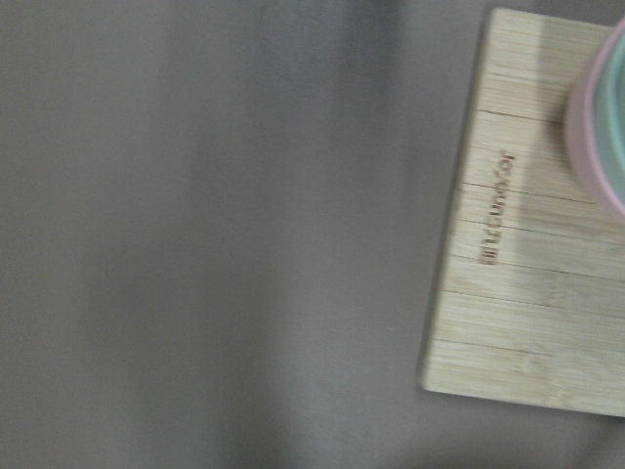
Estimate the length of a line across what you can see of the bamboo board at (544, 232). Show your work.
Real span ≈ 23.9 cm
Opposite edges: (522, 403), (573, 21)
Span in pixels = √((573 − 522)² + (403 − 21)²) = 385 px
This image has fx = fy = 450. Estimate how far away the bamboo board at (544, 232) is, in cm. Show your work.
Depth = focal length × real span ÷ span in pixels = 450 × 23.9 ÷ 385 = 27.9 cm
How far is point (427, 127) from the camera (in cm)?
28.9
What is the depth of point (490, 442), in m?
0.30
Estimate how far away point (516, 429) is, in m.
0.30
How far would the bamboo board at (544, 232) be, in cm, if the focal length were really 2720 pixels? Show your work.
Depth = focal length × real span ÷ span in pixels = 2720 × 23.9 ÷ 385 = 168.9 cm
